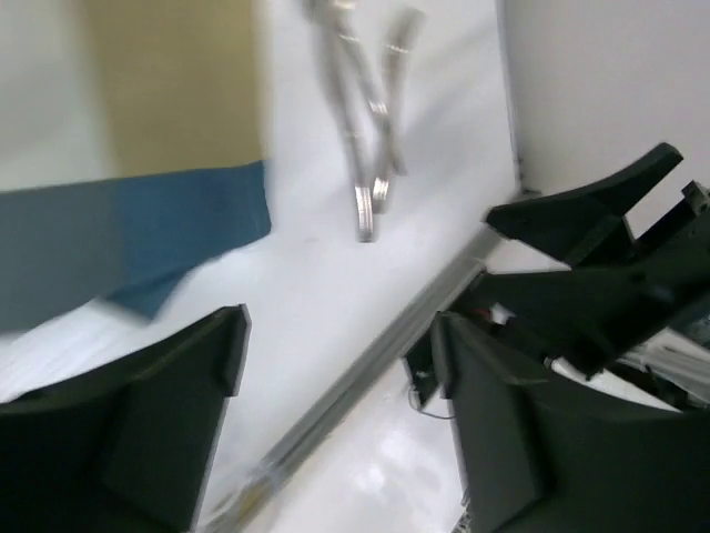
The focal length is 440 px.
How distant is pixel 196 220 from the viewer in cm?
32.3

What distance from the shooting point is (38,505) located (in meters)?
0.06

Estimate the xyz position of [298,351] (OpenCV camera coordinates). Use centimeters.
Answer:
(-5.6, 8.1, 43.6)

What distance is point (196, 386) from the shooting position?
11.5 cm

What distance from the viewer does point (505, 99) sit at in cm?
57.9

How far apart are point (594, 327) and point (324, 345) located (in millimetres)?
282

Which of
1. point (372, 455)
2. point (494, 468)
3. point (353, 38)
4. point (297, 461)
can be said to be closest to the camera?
point (494, 468)

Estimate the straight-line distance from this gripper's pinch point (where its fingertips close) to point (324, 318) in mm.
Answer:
303

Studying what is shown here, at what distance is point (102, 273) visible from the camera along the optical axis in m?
0.28

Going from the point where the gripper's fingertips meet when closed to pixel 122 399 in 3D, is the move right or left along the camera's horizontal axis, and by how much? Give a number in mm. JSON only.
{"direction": "left", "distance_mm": 37}

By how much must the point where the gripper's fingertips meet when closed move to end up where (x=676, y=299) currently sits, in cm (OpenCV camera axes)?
(16.0, -0.3, 5.7)

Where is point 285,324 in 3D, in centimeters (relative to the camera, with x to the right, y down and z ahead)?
(-6.6, 5.1, 41.5)

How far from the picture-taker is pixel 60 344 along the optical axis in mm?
281

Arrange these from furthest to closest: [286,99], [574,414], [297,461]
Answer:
[297,461] → [286,99] → [574,414]

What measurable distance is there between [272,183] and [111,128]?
0.418ft

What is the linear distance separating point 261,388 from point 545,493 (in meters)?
0.37

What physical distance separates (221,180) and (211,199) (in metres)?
0.02

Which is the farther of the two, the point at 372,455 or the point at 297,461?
the point at 372,455

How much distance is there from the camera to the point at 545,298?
238mm

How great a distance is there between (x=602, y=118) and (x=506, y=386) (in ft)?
2.05

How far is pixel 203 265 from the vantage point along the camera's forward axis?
0.34m

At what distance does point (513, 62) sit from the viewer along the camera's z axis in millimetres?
565

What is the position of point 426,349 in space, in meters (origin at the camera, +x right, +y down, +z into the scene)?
(0.095, 0.104, 0.578)

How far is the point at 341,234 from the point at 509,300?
220 millimetres

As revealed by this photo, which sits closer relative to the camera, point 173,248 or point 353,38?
point 173,248

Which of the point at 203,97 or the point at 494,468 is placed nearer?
the point at 494,468

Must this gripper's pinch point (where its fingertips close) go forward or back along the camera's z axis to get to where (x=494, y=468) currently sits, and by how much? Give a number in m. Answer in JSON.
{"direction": "back", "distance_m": 0.055}
